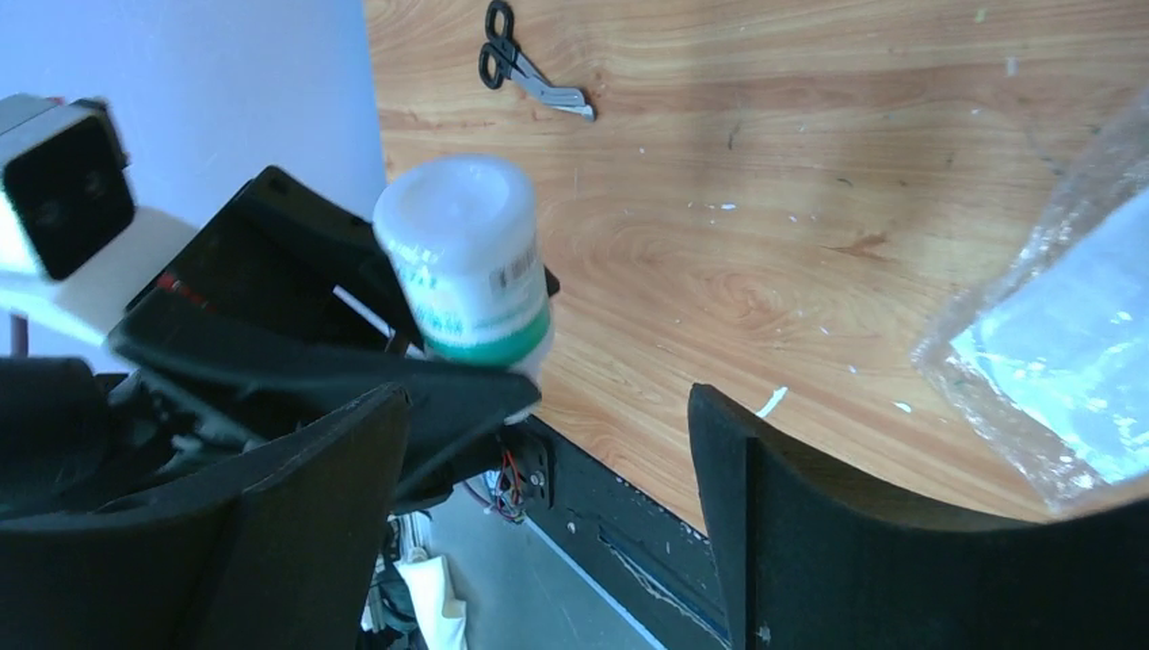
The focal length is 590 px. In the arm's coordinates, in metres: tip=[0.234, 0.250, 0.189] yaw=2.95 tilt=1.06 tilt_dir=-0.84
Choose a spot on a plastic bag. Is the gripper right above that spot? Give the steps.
Plastic bag: pixel (1031, 352)
Going straight down, the gripper lands at: (889, 297)
Gap right in the image ~ 0.054 m
Gap up in the image ~ -0.007 m
Image right, in the arm's axes = (cos(yaw), sin(yaw)) = (cos(2.95), sin(2.95)) = (-0.982, 0.190)
Image up, in the arm's axes = (-sin(yaw), cos(yaw)) = (-0.190, -0.982)
Move = gap right * image right + gap up * image up = 0.054 * (-0.982, 0.190) + (-0.007) * (-0.190, -0.982) = (-0.052, 0.017) m
New position = tip + move = (0.234, 0.250) + (-0.052, 0.017) = (0.182, 0.267) m
Distance to move = sqrt((-0.052)**2 + 0.017**2) = 0.055 m
Lined up (within 0.02 m)? 0.055 >= 0.02, so no
